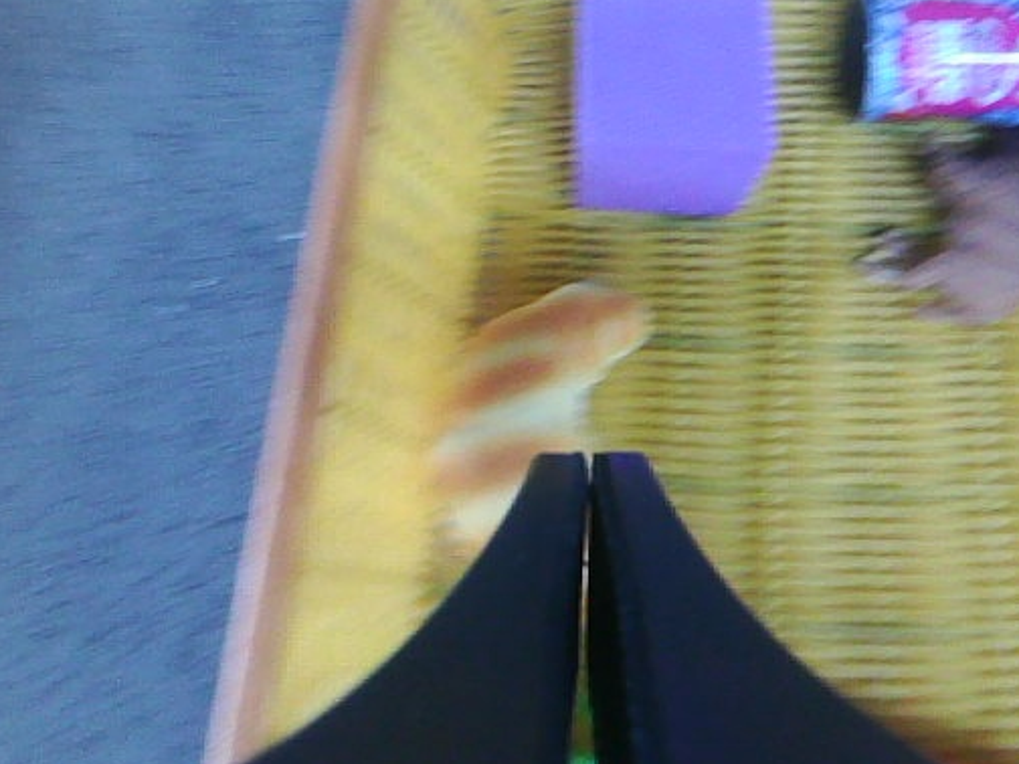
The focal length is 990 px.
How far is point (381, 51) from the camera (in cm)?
31.8
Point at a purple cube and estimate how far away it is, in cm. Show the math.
Position in the image: (678, 136)
Opposite edges: (575, 94), (773, 99)
Size in the image = √((773 − 575)² + (99 − 94)²) = 198 px
True size ≈ 6.2 cm
Depth = focal length × true size ÷ size in the image = 990 × 6.2 ÷ 198 = 31.0 cm
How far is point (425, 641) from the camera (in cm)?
7.6
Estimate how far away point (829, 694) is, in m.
0.065
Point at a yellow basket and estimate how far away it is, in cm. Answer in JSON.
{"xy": [979, 520], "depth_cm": 32.3}
